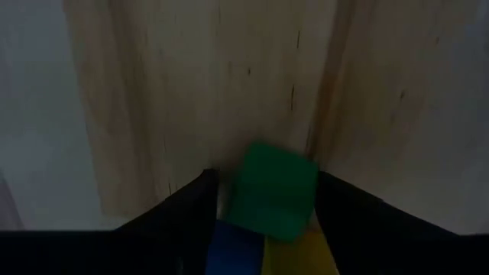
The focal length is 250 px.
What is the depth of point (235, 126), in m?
0.096
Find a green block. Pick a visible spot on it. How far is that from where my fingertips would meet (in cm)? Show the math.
Where the fingertips would meet: pixel (269, 183), depth ≈ 11.0 cm
Green block: pixel (273, 187), depth ≈ 8.8 cm
Ahead = object depth - fingertip depth = 8.8 - 11.0 = -2.2 cm
Right of the fingertips ≈ 0.0 cm
Down from the fingertips ≈ -0.2 cm
Distance = sqrt(ahead^2 + right^2 + down^2) = sqrt((-2.2)^2 + 0.0^2 + (-0.2)^2) = 2.2 cm
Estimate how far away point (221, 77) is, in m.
0.089
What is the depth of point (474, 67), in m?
0.086
